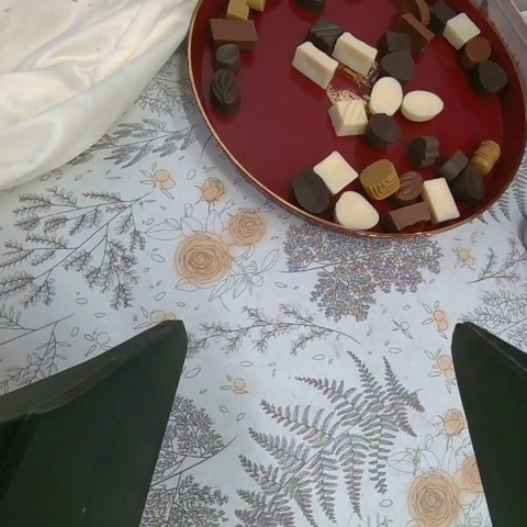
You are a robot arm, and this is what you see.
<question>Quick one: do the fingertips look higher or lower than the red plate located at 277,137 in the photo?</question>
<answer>The fingertips are lower in the photo.</answer>
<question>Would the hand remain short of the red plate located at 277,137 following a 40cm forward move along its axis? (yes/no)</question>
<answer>No.</answer>
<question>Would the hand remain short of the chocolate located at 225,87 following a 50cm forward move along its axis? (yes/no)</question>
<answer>No.</answer>
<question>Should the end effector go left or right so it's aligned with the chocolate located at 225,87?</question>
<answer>Left for the chocolate located at 225,87.</answer>
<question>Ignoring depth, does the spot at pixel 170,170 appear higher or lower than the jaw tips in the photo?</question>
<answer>The spot at pixel 170,170 is higher in the photo.</answer>
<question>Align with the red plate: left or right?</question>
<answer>Left, I think.</answer>
